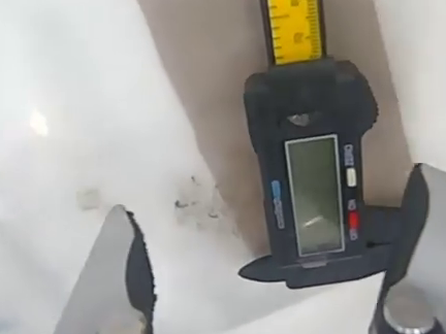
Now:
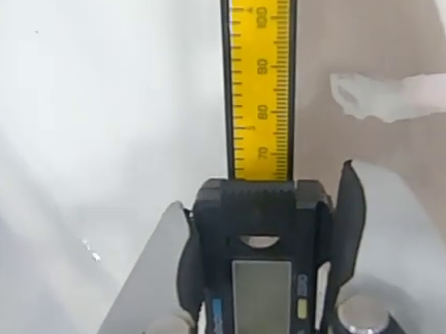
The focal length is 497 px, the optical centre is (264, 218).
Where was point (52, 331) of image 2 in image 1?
out of view
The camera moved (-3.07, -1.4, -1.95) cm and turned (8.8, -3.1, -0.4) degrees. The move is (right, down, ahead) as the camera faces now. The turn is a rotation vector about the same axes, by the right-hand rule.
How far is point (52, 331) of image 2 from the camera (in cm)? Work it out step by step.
In image 1: out of view, so can't triangulate
Estimated depth ~ 19.2 cm
